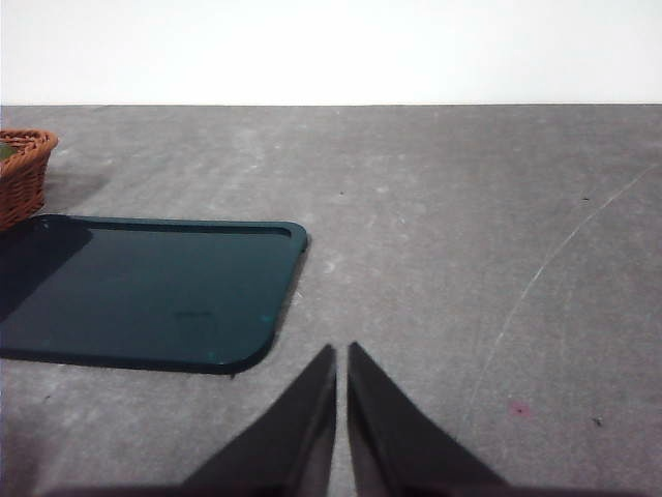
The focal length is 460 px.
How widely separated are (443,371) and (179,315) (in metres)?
0.174

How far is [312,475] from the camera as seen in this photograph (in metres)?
0.085

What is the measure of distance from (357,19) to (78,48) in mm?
426

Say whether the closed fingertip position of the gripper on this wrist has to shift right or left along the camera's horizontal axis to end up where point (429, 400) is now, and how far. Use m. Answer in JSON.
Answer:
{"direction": "right", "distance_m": 0.048}

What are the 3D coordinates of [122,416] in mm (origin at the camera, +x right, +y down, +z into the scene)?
(-116, 91, 251)

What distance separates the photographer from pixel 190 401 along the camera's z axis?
257mm

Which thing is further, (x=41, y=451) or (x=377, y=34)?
(x=377, y=34)

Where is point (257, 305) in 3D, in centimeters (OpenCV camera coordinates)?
(-5.6, 4.0, 31.7)

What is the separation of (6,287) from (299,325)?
227mm

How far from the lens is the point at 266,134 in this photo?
61.0cm

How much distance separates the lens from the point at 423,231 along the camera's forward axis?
39.6cm

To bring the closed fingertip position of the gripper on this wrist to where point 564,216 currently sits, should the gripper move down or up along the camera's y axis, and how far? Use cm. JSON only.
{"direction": "up", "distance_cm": 5.6}

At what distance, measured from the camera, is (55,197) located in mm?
479

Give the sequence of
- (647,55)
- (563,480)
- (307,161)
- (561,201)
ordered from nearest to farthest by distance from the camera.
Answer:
(563,480) < (561,201) < (307,161) < (647,55)

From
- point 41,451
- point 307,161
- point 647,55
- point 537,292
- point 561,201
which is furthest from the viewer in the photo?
point 647,55

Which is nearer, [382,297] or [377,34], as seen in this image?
[382,297]

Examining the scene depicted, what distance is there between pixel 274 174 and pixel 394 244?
18.7cm

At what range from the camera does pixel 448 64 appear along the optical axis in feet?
2.144

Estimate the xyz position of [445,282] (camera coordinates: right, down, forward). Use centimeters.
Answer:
(7.6, 2.5, 33.5)

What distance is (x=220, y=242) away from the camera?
387mm

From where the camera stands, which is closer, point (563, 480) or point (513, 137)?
point (563, 480)

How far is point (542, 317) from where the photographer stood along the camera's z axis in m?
0.301

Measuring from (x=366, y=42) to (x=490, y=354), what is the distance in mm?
514

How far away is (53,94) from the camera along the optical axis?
75.6 centimetres

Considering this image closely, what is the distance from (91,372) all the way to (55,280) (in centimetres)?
11.2

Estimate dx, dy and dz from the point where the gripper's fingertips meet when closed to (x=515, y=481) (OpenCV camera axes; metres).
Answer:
(0.079, 0.076, 0.088)

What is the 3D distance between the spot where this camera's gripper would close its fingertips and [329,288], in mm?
212
